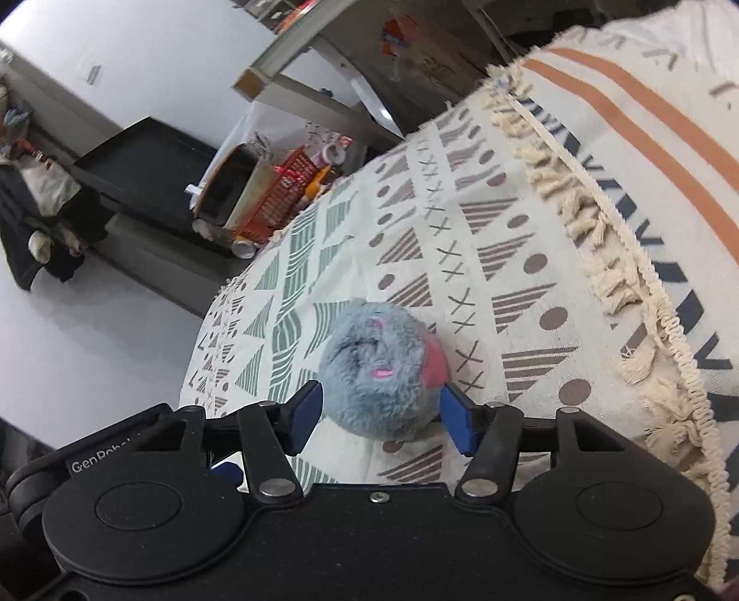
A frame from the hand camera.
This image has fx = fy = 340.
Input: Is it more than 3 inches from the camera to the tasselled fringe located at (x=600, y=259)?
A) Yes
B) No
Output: A
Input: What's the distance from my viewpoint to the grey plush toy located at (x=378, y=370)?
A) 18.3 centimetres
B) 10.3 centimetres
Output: A
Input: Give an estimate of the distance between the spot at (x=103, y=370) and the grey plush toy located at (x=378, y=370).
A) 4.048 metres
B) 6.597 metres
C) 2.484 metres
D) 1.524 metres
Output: D
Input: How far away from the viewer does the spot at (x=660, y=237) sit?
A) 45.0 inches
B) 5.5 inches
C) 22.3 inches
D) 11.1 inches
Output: B
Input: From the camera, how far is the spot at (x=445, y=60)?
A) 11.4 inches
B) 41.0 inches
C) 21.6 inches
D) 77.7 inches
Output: C
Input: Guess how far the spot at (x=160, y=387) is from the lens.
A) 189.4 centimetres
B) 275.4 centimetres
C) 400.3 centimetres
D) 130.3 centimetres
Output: D
